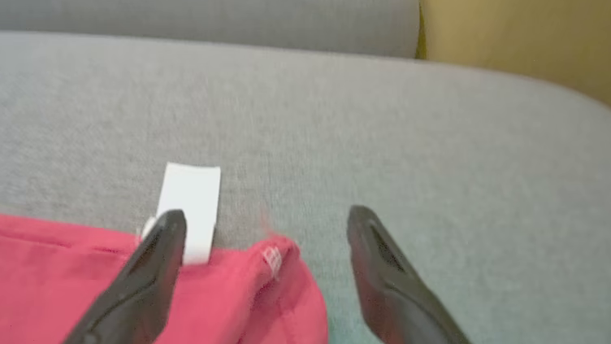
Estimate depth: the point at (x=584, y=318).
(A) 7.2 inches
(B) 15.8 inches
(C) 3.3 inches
(A) 7.2 inches
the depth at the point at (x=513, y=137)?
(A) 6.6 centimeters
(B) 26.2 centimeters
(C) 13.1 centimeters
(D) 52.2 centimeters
(B) 26.2 centimeters
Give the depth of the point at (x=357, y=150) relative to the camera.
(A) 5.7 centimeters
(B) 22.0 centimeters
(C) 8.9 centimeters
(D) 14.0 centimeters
(B) 22.0 centimeters
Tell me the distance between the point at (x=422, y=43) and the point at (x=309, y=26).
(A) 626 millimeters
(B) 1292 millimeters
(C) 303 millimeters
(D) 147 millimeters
(D) 147 millimeters
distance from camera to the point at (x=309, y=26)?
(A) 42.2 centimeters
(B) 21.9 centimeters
(A) 42.2 centimeters
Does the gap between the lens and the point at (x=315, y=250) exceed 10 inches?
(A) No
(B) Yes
(A) No
